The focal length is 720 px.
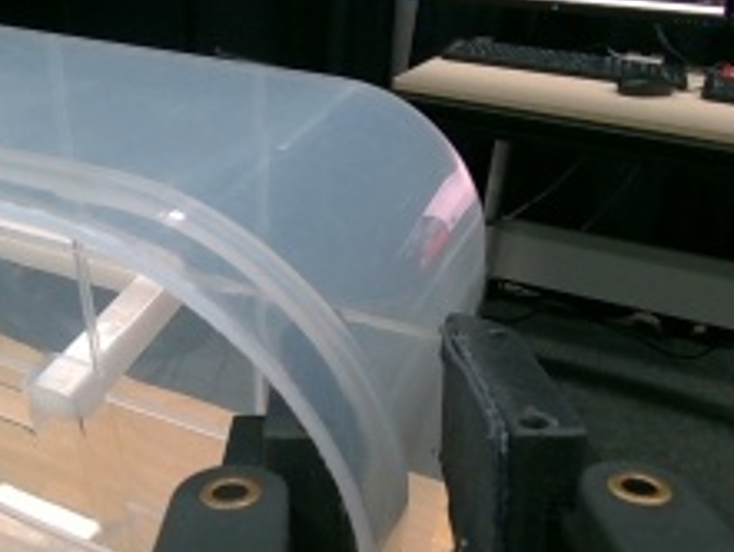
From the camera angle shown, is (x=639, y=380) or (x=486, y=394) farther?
(x=639, y=380)

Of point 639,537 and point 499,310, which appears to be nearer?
point 639,537

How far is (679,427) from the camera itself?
166.6cm

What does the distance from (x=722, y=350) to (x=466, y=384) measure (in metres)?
2.13

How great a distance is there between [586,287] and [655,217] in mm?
366

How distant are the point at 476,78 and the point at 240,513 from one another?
49.16 inches

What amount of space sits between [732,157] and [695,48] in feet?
2.02

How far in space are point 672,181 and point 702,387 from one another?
1.709 feet

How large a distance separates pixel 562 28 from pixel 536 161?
1.198ft

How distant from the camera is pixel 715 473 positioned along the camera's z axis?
1.53m

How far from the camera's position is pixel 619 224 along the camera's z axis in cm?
190.4

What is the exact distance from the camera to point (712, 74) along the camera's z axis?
134.7cm

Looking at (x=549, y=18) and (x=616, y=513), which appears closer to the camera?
(x=616, y=513)

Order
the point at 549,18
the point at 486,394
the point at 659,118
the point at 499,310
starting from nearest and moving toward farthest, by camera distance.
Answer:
the point at 486,394, the point at 659,118, the point at 549,18, the point at 499,310

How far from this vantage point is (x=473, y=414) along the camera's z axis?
86 mm

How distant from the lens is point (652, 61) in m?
1.42

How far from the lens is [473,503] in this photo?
0.08 m

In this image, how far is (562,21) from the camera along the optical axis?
1563 mm

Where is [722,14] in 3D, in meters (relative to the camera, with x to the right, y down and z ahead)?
(0.648, -0.474, 1.377)

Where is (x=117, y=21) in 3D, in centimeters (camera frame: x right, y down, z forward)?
(-52.0, -52.8, 151.3)

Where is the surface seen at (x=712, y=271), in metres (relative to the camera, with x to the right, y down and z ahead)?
(0.734, -0.008, 1.573)

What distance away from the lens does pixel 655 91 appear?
4.024 feet

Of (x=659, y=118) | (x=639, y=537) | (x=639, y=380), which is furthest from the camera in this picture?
(x=639, y=380)
